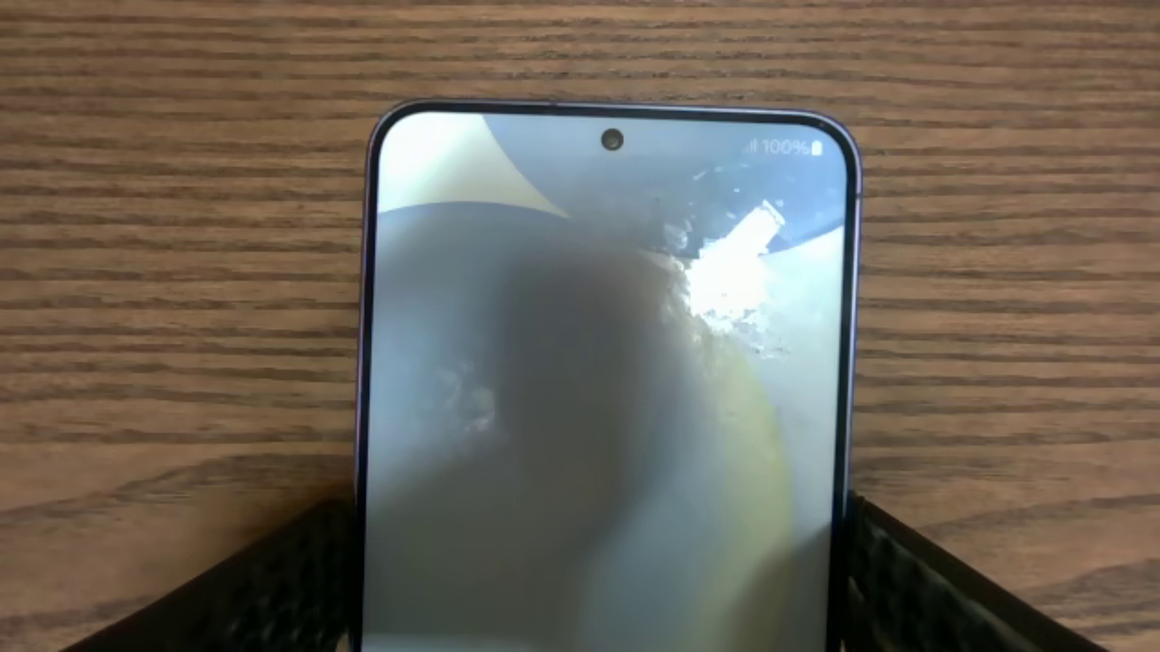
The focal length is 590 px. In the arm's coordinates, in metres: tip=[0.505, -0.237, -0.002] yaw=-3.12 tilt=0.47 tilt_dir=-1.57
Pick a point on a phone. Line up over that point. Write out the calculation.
Phone: pixel (608, 363)
Spot straight below the gripper: (575, 535)
Error right in the image: about 0.005 m
Error up in the image: about 0.028 m
Image right, in the arm's axes = (cos(yaw), sin(yaw)) = (cos(-3.12), sin(-3.12)) = (-1.000, -0.022)
Image up, in the arm's axes = (-sin(yaw), cos(yaw)) = (0.022, -1.000)
Move = error right * image right + error up * image up = 0.005 * (-1.000, -0.022) + 0.028 * (0.022, -1.000) = (-0.004, -0.028) m
Target = tip + move = (0.505, -0.237) + (-0.004, -0.028) = (0.501, -0.265) m
Distance to move = sqrt((-0.004)^2 + (-0.028)^2) = 0.028 m
Lined up before the move (within 0.02 m)? 0.028 >= 0.02, so no
